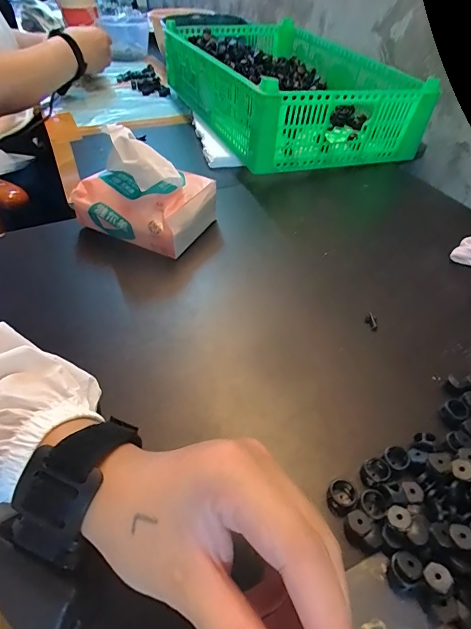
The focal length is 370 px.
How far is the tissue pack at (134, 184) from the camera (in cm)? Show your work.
Edge pixels: (83, 178), (199, 236)
Physical span ≈ 14.3 cm
Span in pixels = sqrt((199 - 83)^2 + (236 - 178)^2) = 130 px
Distance = focal length * physical span / span in pixels = 370 * 14.3 / 130 = 40.7 cm
